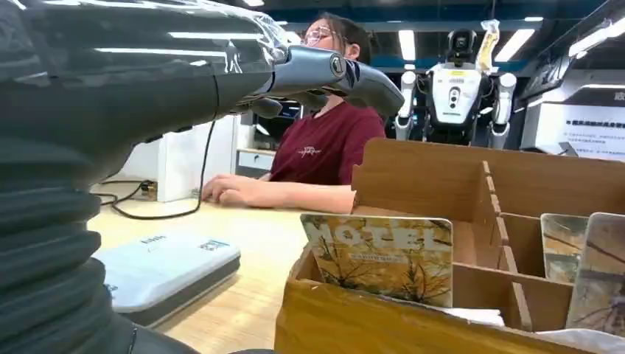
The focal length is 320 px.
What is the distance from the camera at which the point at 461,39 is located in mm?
1925

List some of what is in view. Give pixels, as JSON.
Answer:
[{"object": "sensor", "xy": [166, 266]}, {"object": "box", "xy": [442, 185]}]

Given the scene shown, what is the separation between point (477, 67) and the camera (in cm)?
183.5

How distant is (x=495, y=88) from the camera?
1.84 metres
